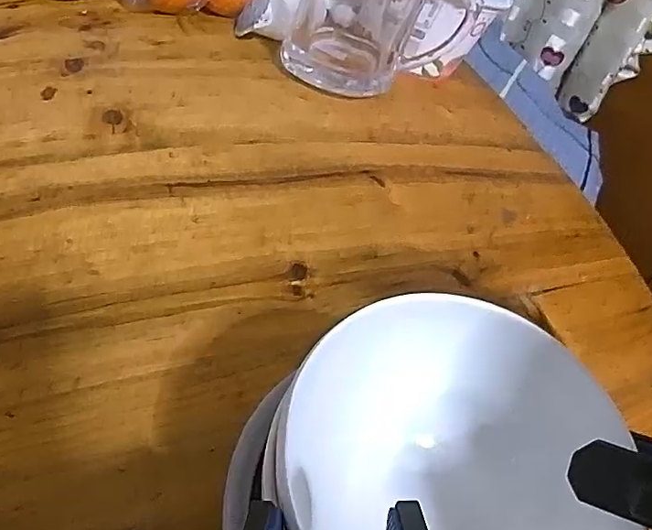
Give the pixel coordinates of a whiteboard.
I'd need a view that shows the whiteboard, and this one doesn't.
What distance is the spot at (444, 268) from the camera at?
29.1 cm
